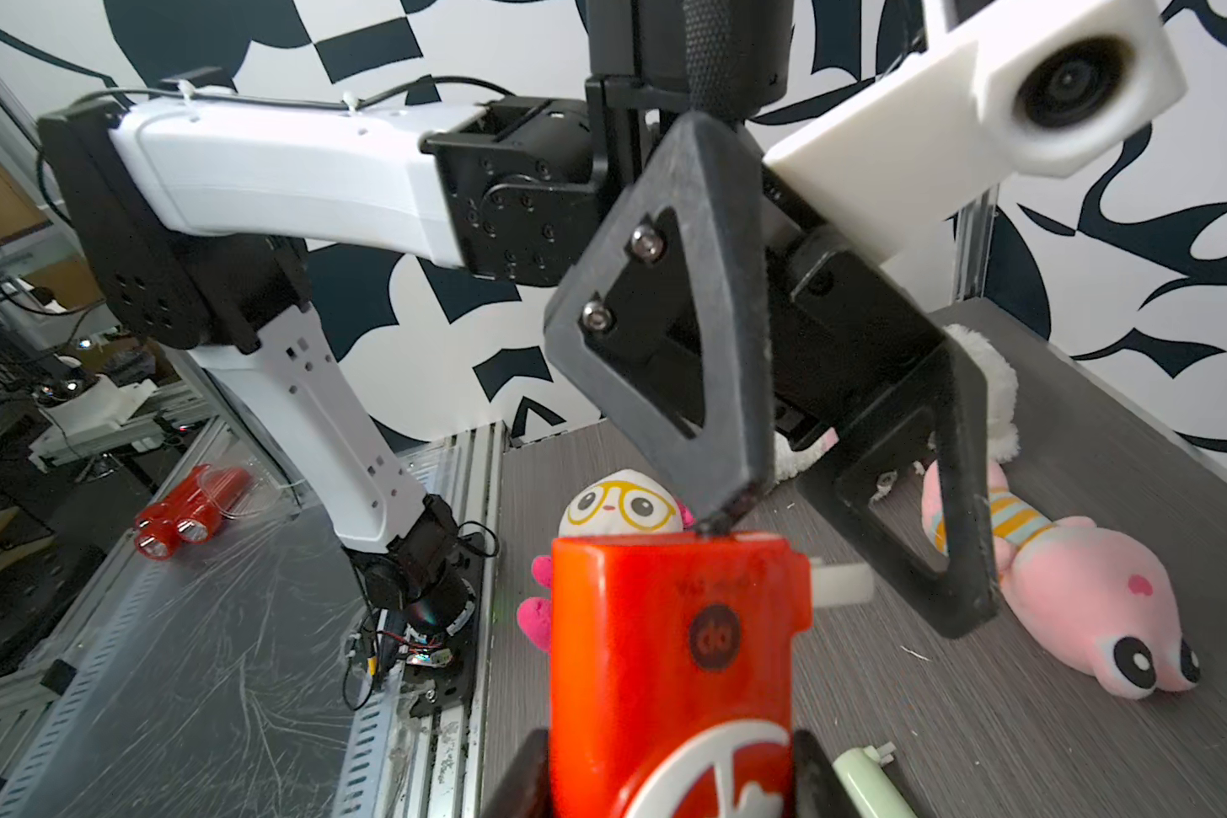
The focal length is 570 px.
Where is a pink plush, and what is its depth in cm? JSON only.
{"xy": [1086, 586], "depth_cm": 38.9}
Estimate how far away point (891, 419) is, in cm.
17.4
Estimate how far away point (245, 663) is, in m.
0.607
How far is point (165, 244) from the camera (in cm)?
30.7
